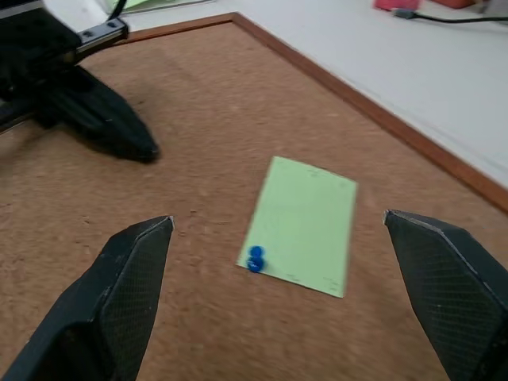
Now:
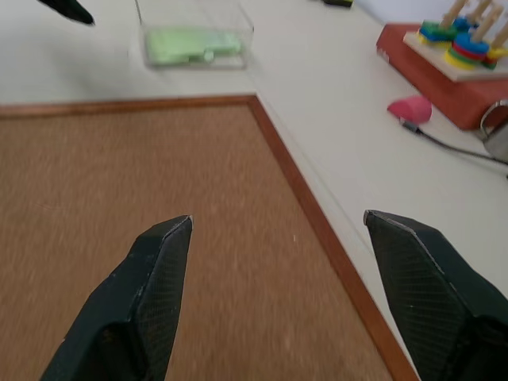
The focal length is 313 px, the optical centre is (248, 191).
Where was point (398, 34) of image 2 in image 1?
out of view
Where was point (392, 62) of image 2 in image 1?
out of view
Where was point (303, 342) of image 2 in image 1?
hidden
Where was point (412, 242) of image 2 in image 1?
on the gripper
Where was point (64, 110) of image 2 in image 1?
hidden
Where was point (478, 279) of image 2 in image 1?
on the gripper
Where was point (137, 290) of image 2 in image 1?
on the gripper
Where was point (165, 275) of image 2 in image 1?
on the gripper
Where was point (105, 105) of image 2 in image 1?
hidden
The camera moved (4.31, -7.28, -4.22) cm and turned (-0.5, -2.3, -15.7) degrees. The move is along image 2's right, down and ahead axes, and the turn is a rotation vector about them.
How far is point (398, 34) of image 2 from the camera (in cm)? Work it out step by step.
Match in image 1: out of view, so can't triangulate
Depth by eye ≈ 51.2 cm
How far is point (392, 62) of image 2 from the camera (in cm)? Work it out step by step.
Match in image 1: out of view, so can't triangulate
Depth by eye ≈ 52.4 cm
